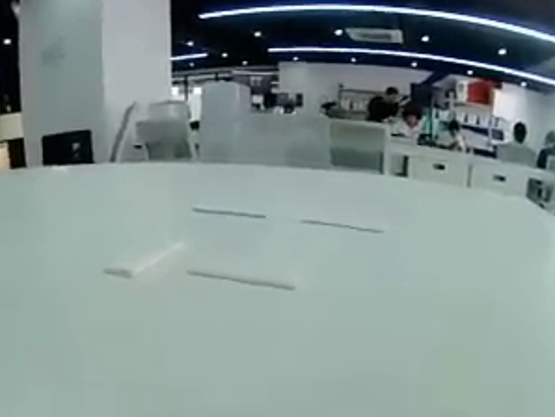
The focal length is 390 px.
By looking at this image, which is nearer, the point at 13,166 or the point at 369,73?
the point at 13,166

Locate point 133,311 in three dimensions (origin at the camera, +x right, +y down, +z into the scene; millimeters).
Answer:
(-111, 79, 280)

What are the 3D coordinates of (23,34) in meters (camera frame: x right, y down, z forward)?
(-2.038, -1.608, 2.607)

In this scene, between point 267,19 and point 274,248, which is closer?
point 274,248

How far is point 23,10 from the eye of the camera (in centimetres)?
255.9

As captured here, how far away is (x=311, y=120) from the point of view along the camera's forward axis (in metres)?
1.301

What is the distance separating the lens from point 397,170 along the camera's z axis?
2399 millimetres

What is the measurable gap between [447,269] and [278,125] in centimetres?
99.7

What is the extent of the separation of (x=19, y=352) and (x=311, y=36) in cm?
636.7

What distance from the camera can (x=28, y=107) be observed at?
2.745 m

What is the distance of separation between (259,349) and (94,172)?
3.436 ft

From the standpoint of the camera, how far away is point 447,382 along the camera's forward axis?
0.694 feet

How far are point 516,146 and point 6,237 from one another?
4529 mm

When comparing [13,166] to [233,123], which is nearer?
[233,123]

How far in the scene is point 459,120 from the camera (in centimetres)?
527.7

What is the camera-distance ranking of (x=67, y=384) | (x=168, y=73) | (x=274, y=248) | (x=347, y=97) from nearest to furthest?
(x=67, y=384) < (x=274, y=248) < (x=168, y=73) < (x=347, y=97)

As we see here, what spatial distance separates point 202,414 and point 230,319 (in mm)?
103

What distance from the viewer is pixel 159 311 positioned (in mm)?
285

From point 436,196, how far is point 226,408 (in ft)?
2.520

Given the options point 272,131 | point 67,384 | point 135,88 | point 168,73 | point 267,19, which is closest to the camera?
point 67,384

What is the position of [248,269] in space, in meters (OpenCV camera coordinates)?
(-0.028, 0.058, 0.375)

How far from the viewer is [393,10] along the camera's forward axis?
177.04 inches

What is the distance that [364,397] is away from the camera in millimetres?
199
